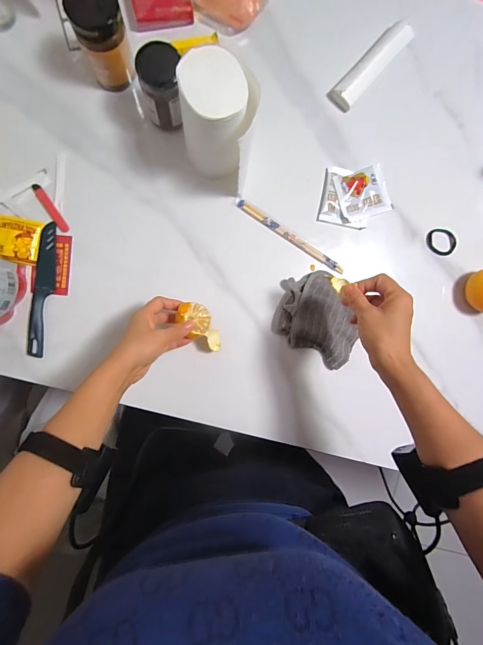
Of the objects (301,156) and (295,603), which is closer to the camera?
(295,603)

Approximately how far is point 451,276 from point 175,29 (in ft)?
1.923

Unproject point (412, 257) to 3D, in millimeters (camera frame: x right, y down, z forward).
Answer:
(284, -107, 559)

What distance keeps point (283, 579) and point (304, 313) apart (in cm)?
38.5

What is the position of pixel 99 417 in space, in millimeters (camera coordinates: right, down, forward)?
(-146, 98, 347)

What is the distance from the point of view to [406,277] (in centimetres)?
56.5

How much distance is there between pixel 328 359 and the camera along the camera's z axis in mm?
526

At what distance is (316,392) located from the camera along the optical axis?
0.536m

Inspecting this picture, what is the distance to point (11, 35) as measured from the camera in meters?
0.505

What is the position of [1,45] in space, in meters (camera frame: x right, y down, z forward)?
(-0.359, -0.413, 0.504)

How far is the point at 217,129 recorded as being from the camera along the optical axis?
15.06 inches

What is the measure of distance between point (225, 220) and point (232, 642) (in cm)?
47.6

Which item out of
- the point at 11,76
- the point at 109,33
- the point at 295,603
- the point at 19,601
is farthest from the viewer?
the point at 11,76

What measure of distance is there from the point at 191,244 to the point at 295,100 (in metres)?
0.284

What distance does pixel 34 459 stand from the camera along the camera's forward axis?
0.974 feet

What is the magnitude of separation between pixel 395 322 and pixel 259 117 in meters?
0.383

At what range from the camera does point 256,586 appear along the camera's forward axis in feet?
0.575

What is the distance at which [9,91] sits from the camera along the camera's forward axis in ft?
1.627

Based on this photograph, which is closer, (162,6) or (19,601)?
(19,601)

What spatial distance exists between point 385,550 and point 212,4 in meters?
0.743

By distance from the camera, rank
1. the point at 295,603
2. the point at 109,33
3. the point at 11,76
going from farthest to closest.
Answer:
1. the point at 11,76
2. the point at 109,33
3. the point at 295,603

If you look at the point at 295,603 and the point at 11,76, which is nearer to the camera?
the point at 295,603

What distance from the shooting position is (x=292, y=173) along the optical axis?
0.537 m
